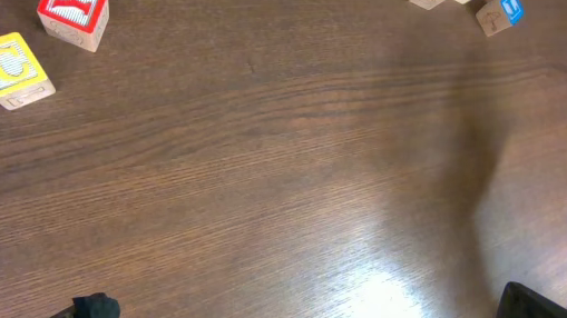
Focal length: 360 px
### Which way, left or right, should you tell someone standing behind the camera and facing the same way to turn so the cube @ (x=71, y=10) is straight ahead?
left

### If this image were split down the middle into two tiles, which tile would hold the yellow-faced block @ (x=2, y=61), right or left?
left

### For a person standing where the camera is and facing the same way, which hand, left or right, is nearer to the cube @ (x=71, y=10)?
left

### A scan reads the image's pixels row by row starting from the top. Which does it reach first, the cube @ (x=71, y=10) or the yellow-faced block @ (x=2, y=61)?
the cube

